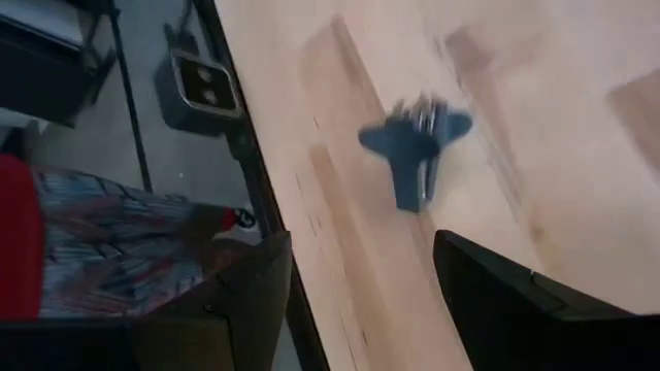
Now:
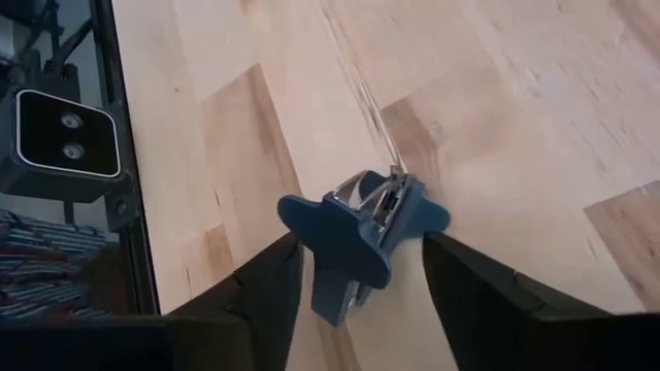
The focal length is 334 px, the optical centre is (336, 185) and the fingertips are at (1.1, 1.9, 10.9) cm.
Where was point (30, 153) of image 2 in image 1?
[189, 98]
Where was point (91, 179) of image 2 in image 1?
[223, 114]
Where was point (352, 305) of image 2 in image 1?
[424, 198]
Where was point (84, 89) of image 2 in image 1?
[200, 51]
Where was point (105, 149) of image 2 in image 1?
[226, 94]
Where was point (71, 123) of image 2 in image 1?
[204, 76]
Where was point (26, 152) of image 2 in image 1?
[187, 97]
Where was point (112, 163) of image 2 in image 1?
[232, 102]
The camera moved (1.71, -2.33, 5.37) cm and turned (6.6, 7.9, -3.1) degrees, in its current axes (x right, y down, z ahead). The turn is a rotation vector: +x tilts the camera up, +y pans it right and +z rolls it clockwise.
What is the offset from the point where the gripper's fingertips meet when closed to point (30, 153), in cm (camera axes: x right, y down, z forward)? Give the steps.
Match in image 1: (189, 98)
Lens distortion: small
Corrected for the turn = (189, 98) rotated by (-6.6, -7.9, 3.1) degrees = (139, 124)
Shift in x = 139 - 30 = 109 px
Pixels from centre = 139 - 336 = -197 px
Depth = (focal length * move right - pixels from centre * move ahead) / shift = (334 * 1.71 - (-197) * 5.37) / 109 = (571.14 - (-1057.89)) / 109 = 1629.03 / 109 = 14.9 cm
Right of the camera: about -13.8 cm
Down from the camera: about -1.5 cm
Offset = (right, down, depth) - fingertips = (-13.8, -1.5, 14.9) - (1.1, 1.9, 10.9) = (-14.9, -3.4, 4.0) cm
Is that point where the fingertips would close? no
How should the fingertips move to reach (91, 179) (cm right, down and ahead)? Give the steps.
Match in image 1: (223, 114)
Lens distortion: small
Corrected for the turn = (223, 114) rotated by (-6.6, -7.9, 3.1) degrees = (175, 143)
Shift in x = 175 - 91 = 84 px
Pixels from centre = 175 - 336 = -161 px
Depth = (focal length * move right - pixels from centre * move ahead) / shift = (334 * 1.71 - (-161) * 5.37) / 84 = (571.14 - (-864.57)) / 84 = 1435.71 / 84 = 17.1 cm
Right of the camera: about -12.7 cm
Down from the camera: about -0.3 cm
Offset = (right, down, depth) - fingertips = (-12.7, -0.3, 17.1) - (1.1, 1.9, 10.9) = (-13.8, -2.2, 6.2) cm
Is that point where the fingertips would close? no
